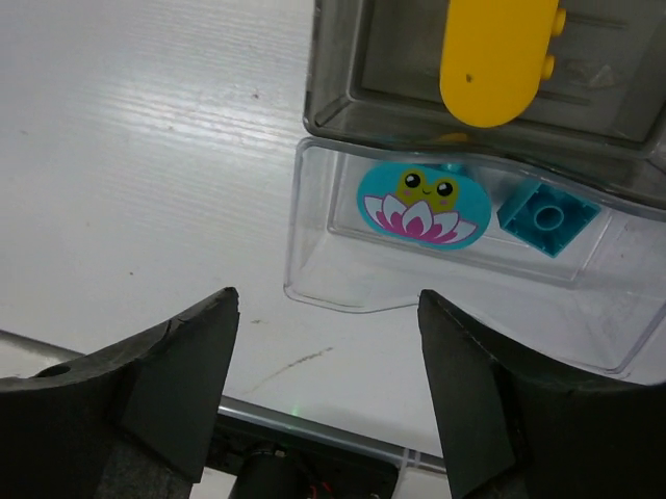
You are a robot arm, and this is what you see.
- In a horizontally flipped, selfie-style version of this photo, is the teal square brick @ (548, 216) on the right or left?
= left
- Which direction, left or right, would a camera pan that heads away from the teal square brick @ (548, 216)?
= left
